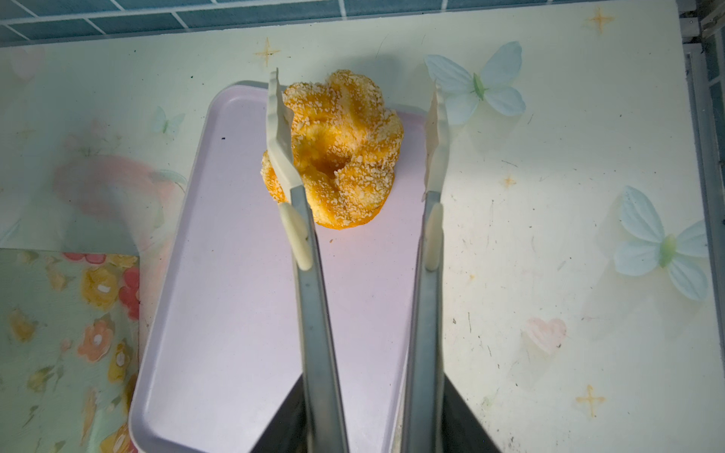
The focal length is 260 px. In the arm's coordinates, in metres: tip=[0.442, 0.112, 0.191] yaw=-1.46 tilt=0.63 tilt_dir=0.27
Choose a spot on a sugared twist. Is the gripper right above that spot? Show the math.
Sugared twist: at (346, 129)
Spot straight below the gripper: (366, 383)
Offset right in the picture ~ -0.026 m
Offset up in the picture ~ 0.151 m
Picture right, in the arm's axes = (cos(yaw), sin(yaw)) = (cos(-1.46), sin(-1.46)) = (0.111, -0.994)
Picture up, in the arm's axes = (-sin(yaw), cos(yaw)) = (0.994, 0.111)
Move = offset right * picture right + offset up * picture up = -0.026 * (0.111, -0.994) + 0.151 * (0.994, 0.111) = (0.147, 0.043) m
Target = tip + move = (0.442, 0.112) + (0.147, 0.043) = (0.589, 0.155) m
Distance to move = sqrt(0.147**2 + 0.043**2) = 0.153 m
Lined up (within 0.02 m)? 0.153 >= 0.02, so no
